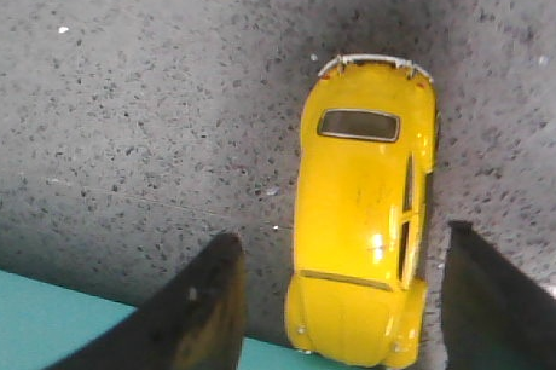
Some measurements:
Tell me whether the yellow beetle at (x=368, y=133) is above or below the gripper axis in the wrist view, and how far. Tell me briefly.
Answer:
Approximately 1.2 centimeters up.
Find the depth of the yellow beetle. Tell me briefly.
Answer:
It's roughly 17.1 centimeters from the lens.
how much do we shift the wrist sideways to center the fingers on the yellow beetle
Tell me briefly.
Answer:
1.0 centimeters right, roughly.
